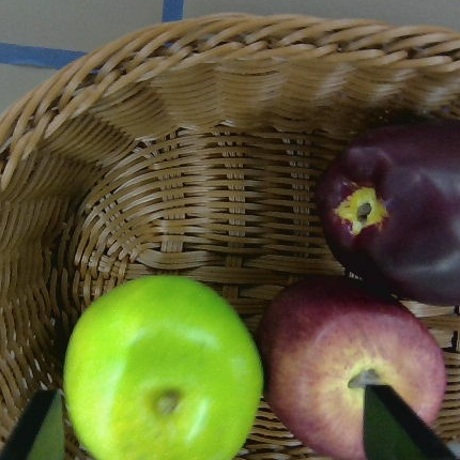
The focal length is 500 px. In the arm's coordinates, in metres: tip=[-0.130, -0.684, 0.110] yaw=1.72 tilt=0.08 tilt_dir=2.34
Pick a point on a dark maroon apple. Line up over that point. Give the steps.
Dark maroon apple: pixel (413, 200)
Spot straight below the gripper: (200, 371)
Error right in the picture ~ 0.081 m
Error up in the picture ~ 0.062 m
Picture right, in the arm's axes = (cos(yaw), sin(yaw)) = (cos(1.72), sin(1.72)) = (-0.149, 0.989)
Picture up, in the arm's axes = (-sin(yaw), cos(yaw)) = (-0.989, -0.149)
Move = error right * picture right + error up * picture up = 0.081 * (-0.149, 0.989) + 0.062 * (-0.989, -0.149) = (-0.073, 0.071) m
New position = tip + move = (-0.130, -0.684) + (-0.073, 0.071) = (-0.203, -0.613) m
Distance to move = sqrt((-0.073)**2 + 0.071**2) = 0.102 m
Already lined up (within 0.02 m)? 0.102 >= 0.02, so no
